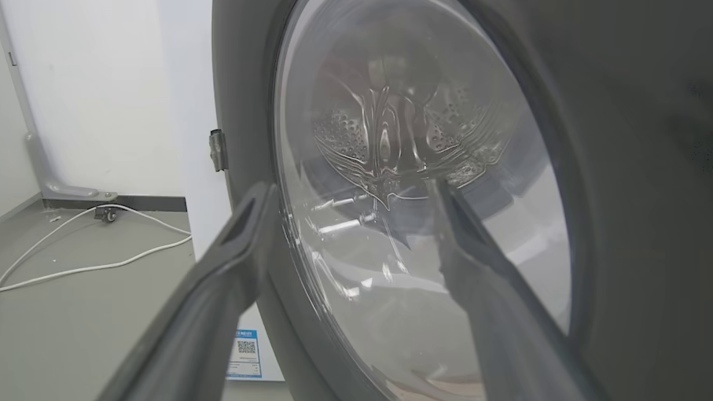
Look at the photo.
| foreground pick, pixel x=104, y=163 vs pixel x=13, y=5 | pixel x=13, y=5 |
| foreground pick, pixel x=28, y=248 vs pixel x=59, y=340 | pixel x=59, y=340 |
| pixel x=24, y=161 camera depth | 105.6 centimetres |
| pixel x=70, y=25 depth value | 92.3 centimetres |
